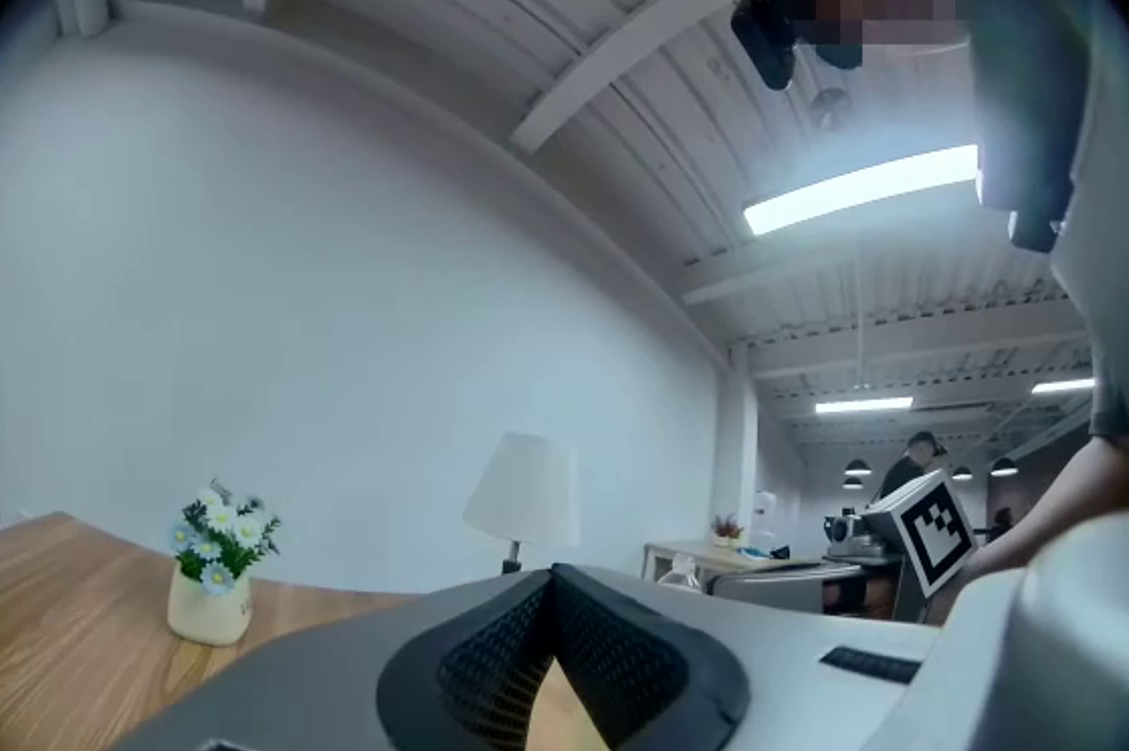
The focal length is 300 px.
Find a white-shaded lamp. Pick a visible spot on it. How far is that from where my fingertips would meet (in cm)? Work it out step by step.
Where the fingertips would meet: at (576, 546), depth ≈ 11.0 cm
White-shaded lamp: at (526, 497), depth ≈ 45.6 cm
Forward = object depth - fingertip depth = 45.6 - 11.0 = 34.6 cm
Right of the fingertips ≈ -5.3 cm
Down from the fingertips ≈ 8.7 cm
Distance = √(forward² + right² + down²) = √(34.6² + (-5.3)² + 8.7²) = 36.1 cm
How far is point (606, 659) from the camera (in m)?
0.07
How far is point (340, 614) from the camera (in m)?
0.36
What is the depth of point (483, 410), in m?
1.25
